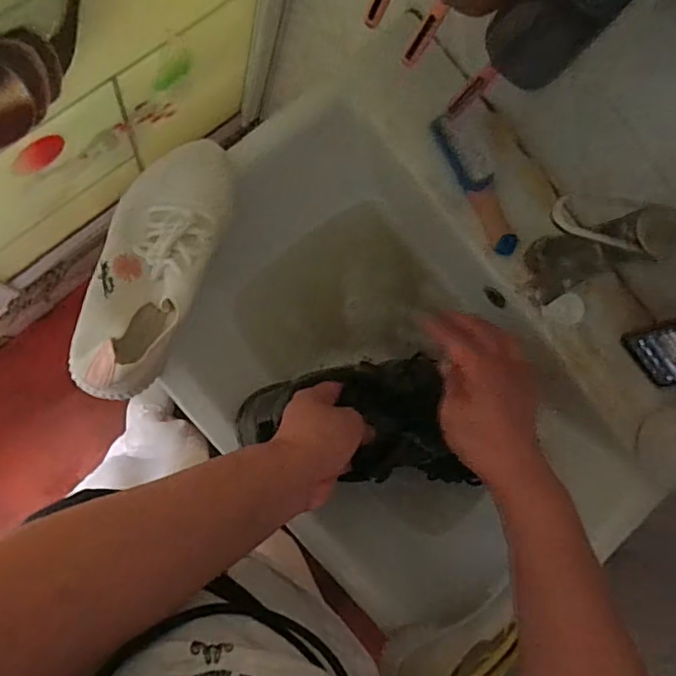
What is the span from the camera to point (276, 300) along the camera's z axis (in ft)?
2.222

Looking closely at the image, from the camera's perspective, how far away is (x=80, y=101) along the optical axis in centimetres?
64.7

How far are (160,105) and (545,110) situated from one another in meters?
0.561

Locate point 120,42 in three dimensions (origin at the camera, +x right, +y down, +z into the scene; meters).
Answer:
(-0.246, -0.335, 0.615)

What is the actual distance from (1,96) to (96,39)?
0.120 meters

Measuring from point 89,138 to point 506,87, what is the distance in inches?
21.54

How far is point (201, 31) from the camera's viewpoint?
70.9 cm

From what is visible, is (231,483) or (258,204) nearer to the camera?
(231,483)

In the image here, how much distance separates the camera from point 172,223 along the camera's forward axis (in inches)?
18.85

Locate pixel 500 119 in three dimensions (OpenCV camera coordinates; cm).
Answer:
(17.7, -23.7, 59.0)

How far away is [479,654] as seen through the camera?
19.27 inches

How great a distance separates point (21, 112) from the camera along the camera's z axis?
58.1 centimetres

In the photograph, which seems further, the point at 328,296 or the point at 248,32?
the point at 248,32

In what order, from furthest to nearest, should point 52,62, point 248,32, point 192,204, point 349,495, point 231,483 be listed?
1. point 248,32
2. point 349,495
3. point 52,62
4. point 192,204
5. point 231,483

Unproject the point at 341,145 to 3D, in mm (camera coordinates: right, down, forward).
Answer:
(4, -233, 656)

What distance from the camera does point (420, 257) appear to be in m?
0.672

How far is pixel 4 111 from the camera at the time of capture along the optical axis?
562 millimetres

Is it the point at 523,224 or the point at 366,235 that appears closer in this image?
the point at 523,224

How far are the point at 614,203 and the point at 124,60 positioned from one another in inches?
22.92

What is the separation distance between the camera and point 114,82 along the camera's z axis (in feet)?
2.175

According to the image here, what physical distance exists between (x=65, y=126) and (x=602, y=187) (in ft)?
2.068

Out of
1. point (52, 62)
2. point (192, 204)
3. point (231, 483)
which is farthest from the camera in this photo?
point (52, 62)

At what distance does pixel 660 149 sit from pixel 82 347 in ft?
1.777
